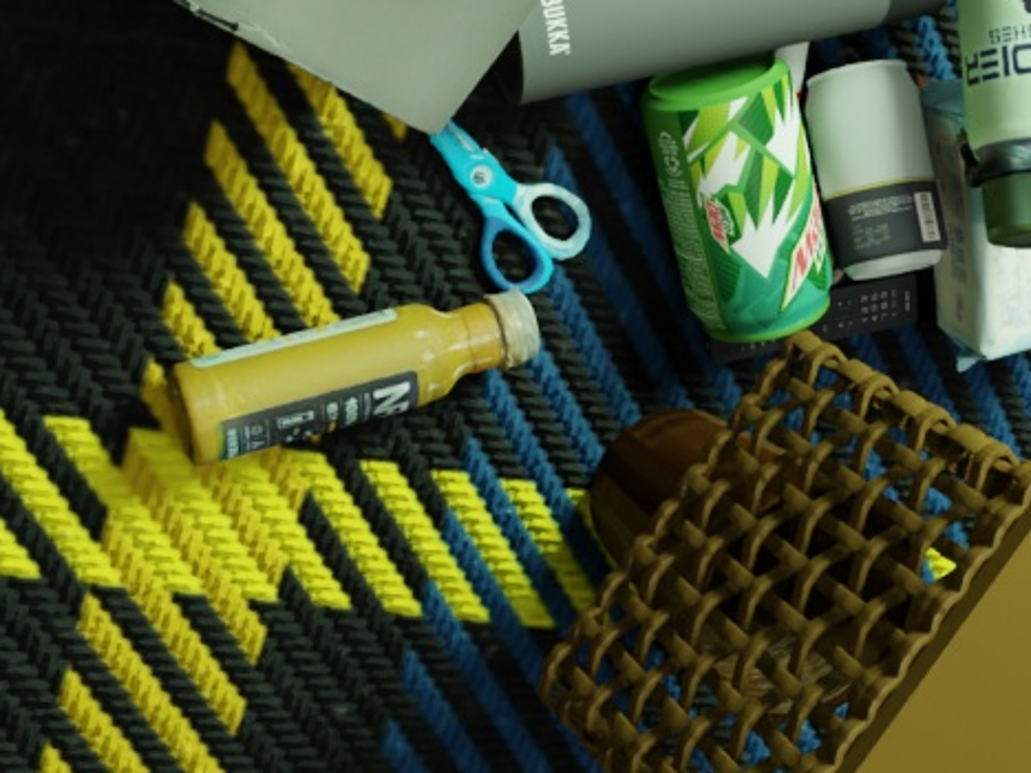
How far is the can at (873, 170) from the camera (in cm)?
113.4
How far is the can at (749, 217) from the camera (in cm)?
110.5
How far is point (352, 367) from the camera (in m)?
1.014
